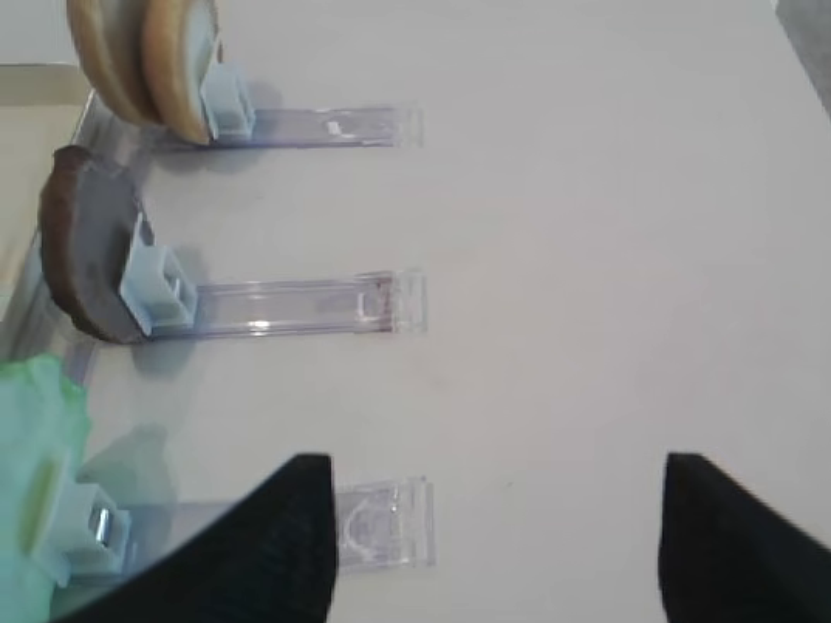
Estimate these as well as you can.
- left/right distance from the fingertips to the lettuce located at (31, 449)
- 172 mm left
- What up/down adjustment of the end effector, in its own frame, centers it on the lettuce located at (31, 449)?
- 71 mm down
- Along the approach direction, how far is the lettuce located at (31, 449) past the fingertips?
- 145 mm
